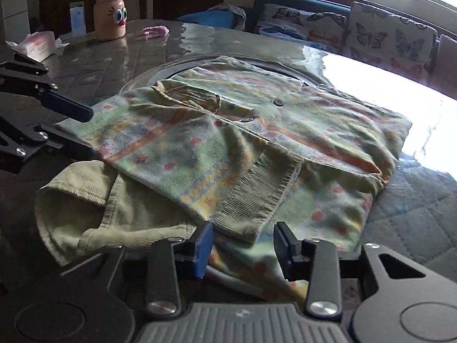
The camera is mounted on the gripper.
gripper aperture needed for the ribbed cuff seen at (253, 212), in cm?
3.7

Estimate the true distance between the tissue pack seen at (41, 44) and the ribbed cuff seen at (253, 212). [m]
0.604

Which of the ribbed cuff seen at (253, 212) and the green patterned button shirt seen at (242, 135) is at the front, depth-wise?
ribbed cuff

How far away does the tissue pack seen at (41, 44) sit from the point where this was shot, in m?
0.450

